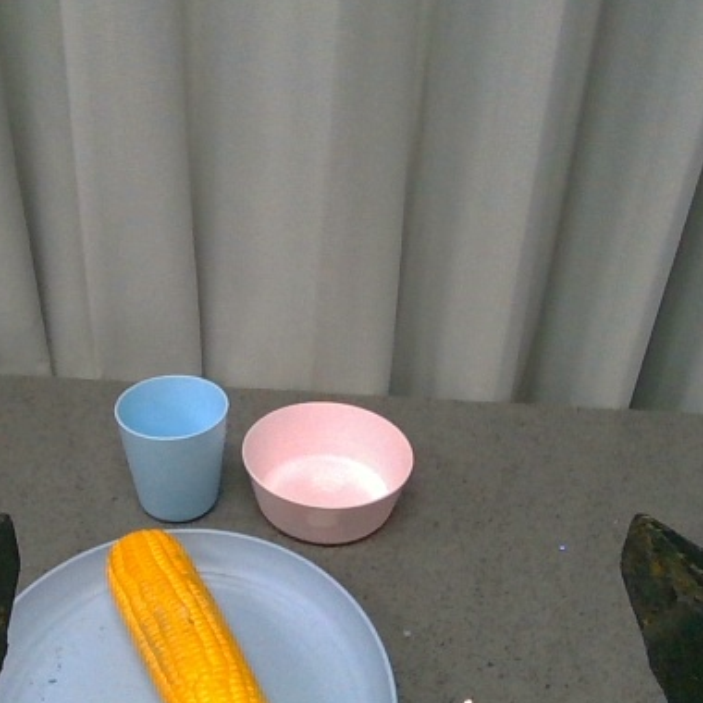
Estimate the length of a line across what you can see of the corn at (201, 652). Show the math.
True size ≈ 4.6 cm
Endpoints: (152, 679), (232, 636)
Size in pixels = √((232 - 152)² + (679 - 636)²) = 91 px
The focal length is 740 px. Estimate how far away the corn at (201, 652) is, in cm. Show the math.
Depth = focal length × true size / size in pixels = 740 × 4.6 / 91 = 37.4 cm
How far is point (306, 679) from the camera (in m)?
0.404
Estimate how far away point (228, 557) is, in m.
0.467
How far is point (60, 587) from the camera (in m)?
0.440
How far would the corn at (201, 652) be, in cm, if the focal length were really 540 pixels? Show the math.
Depth = focal length × true size / size in pixels = 540 × 4.6 / 91 = 27.3 cm
